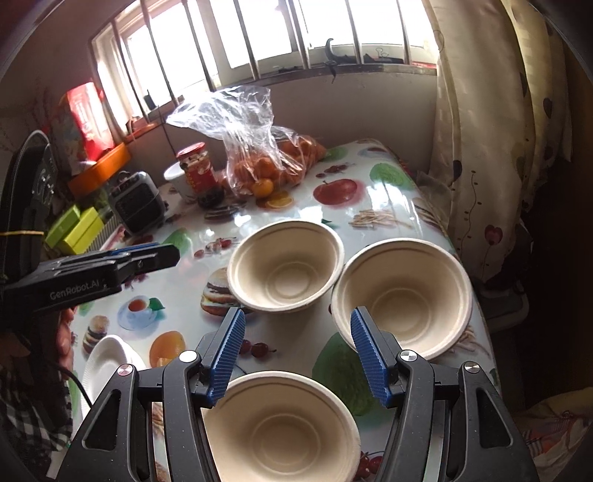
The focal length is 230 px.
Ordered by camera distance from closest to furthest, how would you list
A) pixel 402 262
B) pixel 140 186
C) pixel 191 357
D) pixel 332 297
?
1. pixel 191 357
2. pixel 332 297
3. pixel 402 262
4. pixel 140 186

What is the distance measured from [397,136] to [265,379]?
650mm

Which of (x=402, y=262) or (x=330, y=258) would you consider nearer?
(x=402, y=262)

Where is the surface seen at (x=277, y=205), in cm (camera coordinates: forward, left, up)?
(41.4, 3.4, 8.7)

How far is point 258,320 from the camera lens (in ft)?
0.849

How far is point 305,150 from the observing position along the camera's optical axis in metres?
0.448

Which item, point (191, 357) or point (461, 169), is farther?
point (461, 169)

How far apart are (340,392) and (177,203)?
56.1cm

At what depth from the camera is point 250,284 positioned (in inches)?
10.46

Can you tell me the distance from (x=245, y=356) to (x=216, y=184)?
1.174 ft

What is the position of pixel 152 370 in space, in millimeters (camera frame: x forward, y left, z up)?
(69, 56, -46)

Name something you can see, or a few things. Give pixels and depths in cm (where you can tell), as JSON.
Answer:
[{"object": "curtain", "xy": [493, 148]}, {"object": "fruit-print table", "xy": [374, 207], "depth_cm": 34.2}]

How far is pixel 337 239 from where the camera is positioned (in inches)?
9.77

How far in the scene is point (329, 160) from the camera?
0.498 metres

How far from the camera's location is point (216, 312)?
0.910ft

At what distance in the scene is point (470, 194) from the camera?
1.104 ft

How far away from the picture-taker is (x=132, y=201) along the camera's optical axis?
1.344ft

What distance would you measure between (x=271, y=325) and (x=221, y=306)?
0.076m
